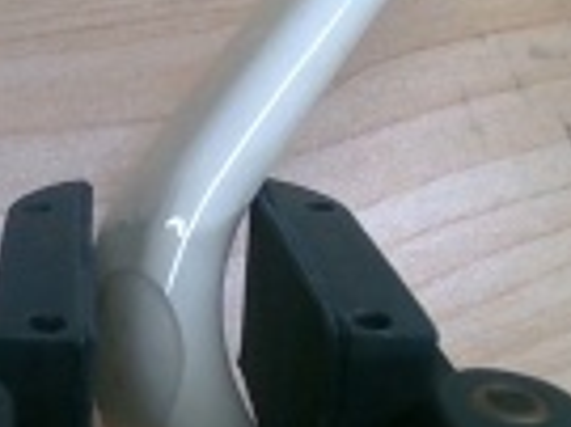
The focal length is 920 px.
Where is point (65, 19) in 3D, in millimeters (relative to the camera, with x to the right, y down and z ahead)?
(-34, -31, 141)

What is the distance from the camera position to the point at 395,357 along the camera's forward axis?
0.076 metres

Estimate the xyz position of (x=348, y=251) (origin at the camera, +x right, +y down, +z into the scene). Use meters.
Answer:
(0.005, 0.004, 0.090)

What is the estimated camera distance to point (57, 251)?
8.5 centimetres

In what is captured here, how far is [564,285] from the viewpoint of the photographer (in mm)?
160

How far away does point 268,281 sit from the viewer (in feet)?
0.310

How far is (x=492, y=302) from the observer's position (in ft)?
0.502

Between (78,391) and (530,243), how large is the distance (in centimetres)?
10.4

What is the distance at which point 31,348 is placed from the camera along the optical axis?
7.1 centimetres

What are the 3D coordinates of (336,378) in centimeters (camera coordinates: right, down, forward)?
(0.4, 1.3, 7.7)

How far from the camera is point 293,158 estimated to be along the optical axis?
14.8cm

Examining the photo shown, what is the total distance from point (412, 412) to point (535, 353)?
8.0cm

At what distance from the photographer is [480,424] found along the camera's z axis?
0.071 metres

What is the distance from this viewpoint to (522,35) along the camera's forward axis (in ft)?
0.586
